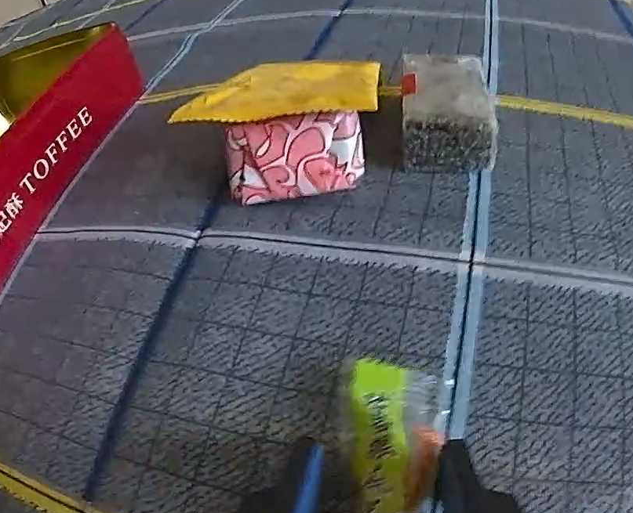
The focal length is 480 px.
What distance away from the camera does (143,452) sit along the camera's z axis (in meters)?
0.134

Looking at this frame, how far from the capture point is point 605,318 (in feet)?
0.447

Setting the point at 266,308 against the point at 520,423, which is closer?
the point at 520,423

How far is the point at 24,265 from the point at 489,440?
21.3 centimetres

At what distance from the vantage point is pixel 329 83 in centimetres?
17.6

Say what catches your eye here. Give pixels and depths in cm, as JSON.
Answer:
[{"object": "green packet", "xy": [383, 455], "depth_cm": 10.9}, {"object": "counter", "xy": [623, 377], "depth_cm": 12.2}]

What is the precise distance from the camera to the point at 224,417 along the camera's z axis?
138 mm

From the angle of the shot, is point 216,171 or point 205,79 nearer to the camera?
point 216,171

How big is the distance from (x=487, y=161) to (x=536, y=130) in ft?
0.138

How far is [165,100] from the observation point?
27.1cm

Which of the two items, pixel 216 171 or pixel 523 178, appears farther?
pixel 216 171

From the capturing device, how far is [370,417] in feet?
0.388

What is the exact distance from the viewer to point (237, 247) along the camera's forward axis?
0.180m

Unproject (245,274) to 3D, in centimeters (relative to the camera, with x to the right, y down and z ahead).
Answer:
(-2.6, 0.6, 17.2)

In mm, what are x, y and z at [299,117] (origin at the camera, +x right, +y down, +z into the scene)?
(-7, -50, 170)

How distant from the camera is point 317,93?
0.558 feet

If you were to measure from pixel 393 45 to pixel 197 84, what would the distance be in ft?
0.390

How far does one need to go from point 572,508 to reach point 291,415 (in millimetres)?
84
